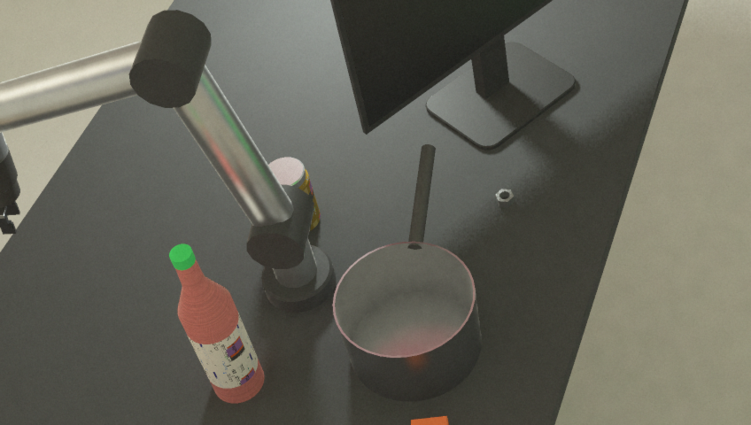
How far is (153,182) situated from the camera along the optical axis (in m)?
2.08

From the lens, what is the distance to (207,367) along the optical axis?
1697 millimetres

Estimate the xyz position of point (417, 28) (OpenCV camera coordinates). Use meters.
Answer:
(0.064, -0.278, 1.839)

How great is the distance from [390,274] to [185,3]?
0.88m

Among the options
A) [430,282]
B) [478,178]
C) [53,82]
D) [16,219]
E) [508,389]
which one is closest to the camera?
[53,82]

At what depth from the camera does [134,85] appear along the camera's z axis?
1.52 meters

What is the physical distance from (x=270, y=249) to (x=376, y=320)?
19.7 centimetres

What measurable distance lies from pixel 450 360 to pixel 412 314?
158 millimetres

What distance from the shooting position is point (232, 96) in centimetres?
219.2

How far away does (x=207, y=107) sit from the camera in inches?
61.76

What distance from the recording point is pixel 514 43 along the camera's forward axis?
214.4cm

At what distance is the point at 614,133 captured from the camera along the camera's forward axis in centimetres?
197.9

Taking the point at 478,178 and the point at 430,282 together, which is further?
the point at 478,178

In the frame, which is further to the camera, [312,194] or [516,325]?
[312,194]

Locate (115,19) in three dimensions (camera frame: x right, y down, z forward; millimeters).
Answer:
(-844, -628, 3950)

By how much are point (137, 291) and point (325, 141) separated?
411 mm

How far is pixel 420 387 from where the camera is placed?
1.68 m
